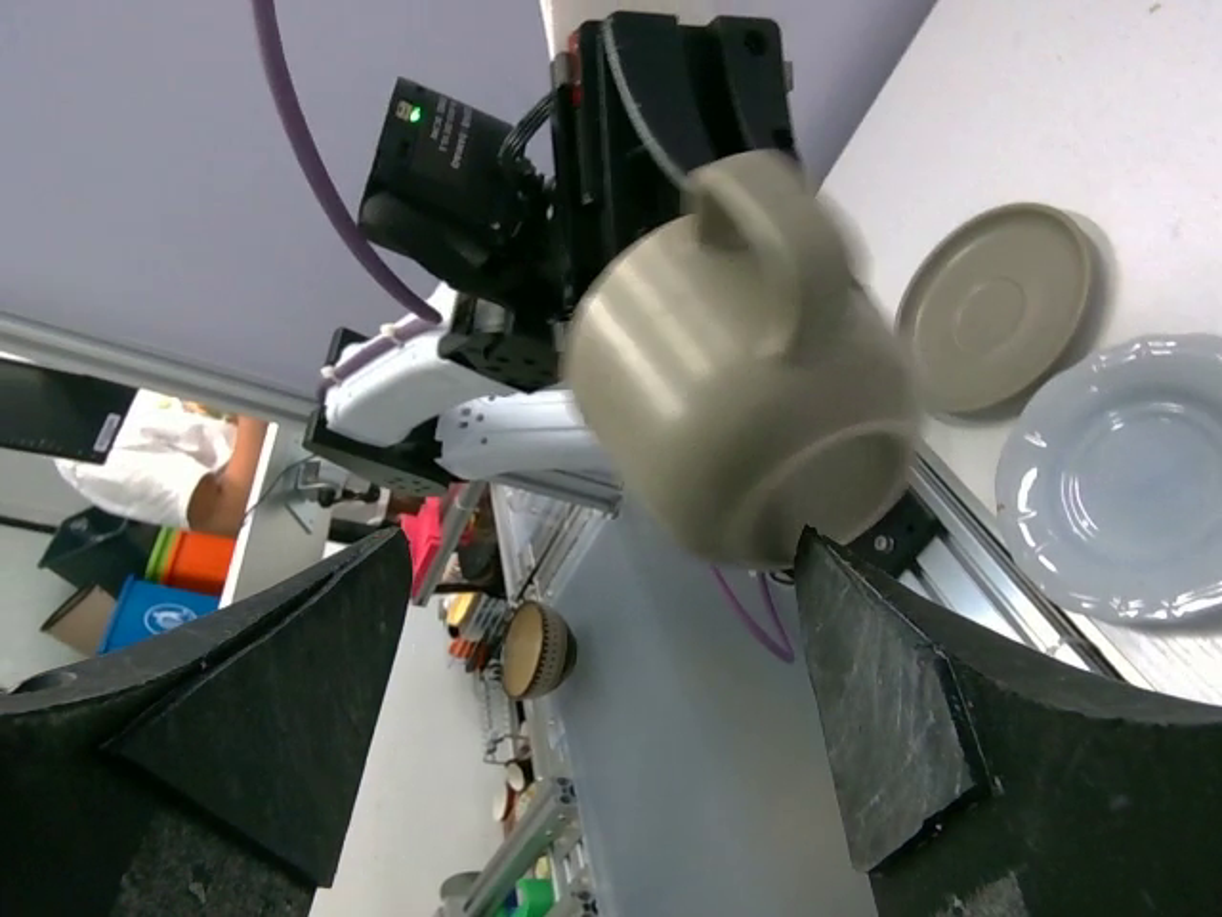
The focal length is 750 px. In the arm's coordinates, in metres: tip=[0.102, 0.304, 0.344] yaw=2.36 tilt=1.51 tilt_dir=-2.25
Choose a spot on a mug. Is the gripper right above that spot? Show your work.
Mug: at (745, 373)
Where the gripper would land: right of the picture
Error right in the picture ≈ 0.041 m (as if seen from straight overhead; perspective puts the point's pixel left of the landing spot)
Error up in the picture ≈ 0.018 m
Picture right, in the arm's axes = (cos(yaw), sin(yaw)) = (cos(2.36), sin(2.36)) = (-0.710, 0.704)
Picture up, in the arm's axes = (-sin(yaw), cos(yaw)) = (-0.704, -0.710)
Move = error right × picture right + error up × picture up = 0.041 × (-0.710, 0.704) + 0.018 × (-0.704, -0.710) = (-0.042, 0.016) m
New position = tip + move = (0.102, 0.304) + (-0.042, 0.016) = (0.060, 0.320) m
Distance to move = √((-0.042)² + 0.016²) = 0.045 m
Lined up (within 0.02 m)? 0.045 ≥ 0.02, so no
